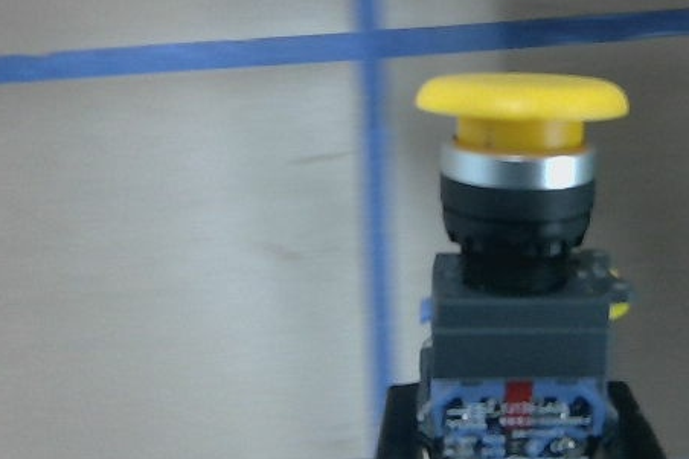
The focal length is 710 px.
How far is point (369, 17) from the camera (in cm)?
25.9
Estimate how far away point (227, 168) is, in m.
0.270
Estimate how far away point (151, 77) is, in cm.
26.2
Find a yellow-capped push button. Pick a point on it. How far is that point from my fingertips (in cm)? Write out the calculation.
Where the fingertips would meet: pixel (505, 425), depth ≈ 16.0 cm
Yellow-capped push button: pixel (509, 112), depth ≈ 13.5 cm
Ahead = object depth - fingertip depth = 13.5 - 16.0 = -2.5 cm
Right of the fingertips ≈ -0.1 cm
Down from the fingertips ≈ -6.9 cm
Total distance = sqrt(ahead^2 + right^2 + down^2) = sqrt((-2.5)^2 + (-0.1)^2 + (-6.9)^2) = 7.3 cm
